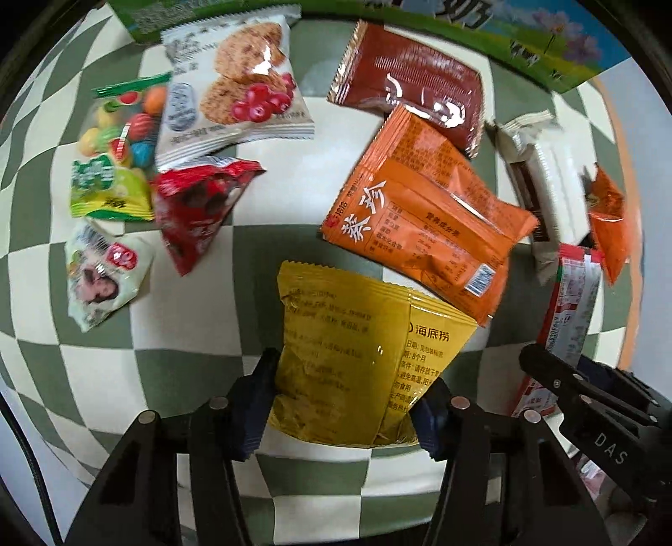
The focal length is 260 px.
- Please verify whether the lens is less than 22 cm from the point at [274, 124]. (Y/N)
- Y
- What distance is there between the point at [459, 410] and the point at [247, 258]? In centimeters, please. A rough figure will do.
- 11 cm or so.
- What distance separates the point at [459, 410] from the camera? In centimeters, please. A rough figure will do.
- I'd say 7 cm.
